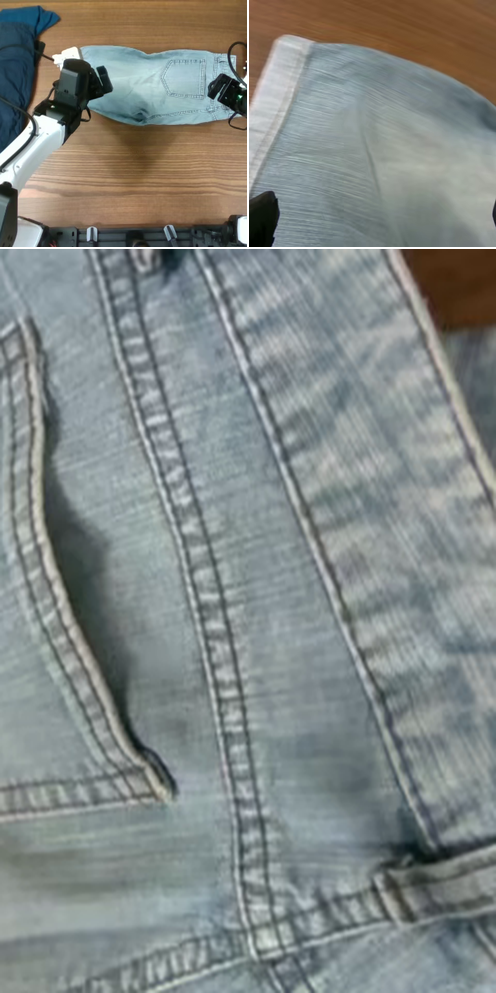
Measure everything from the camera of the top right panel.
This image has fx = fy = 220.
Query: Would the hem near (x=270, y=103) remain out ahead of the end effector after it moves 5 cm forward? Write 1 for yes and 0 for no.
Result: 1
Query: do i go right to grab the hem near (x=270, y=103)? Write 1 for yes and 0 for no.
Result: 0
